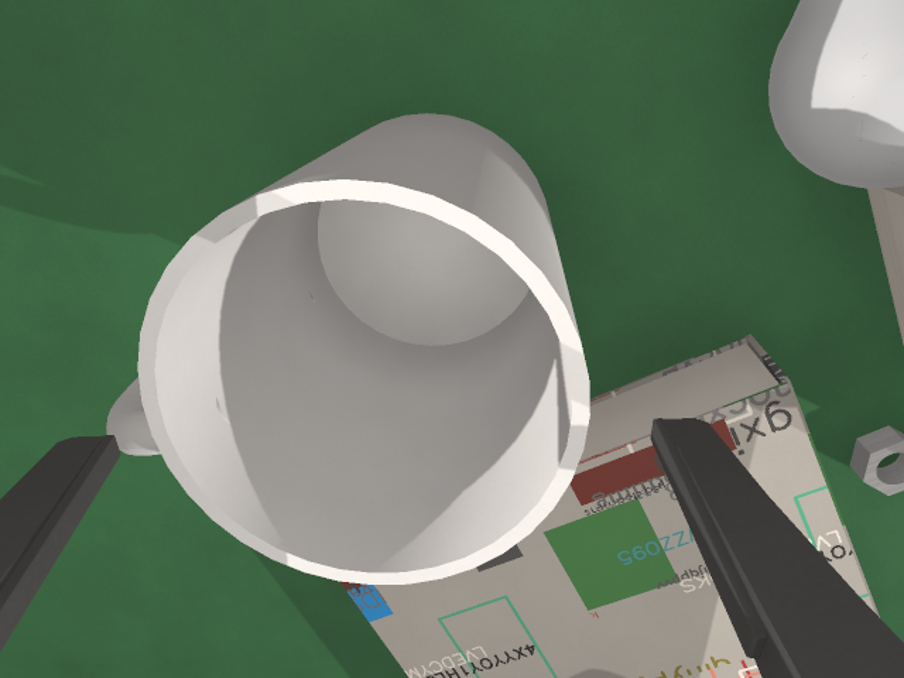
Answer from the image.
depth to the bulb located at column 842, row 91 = 15.2 cm
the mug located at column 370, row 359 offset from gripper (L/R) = left 1.2 cm
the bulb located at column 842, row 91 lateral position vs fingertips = right 10.0 cm
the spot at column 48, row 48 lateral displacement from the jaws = left 10.8 cm
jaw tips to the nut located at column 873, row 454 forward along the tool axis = 8.5 cm
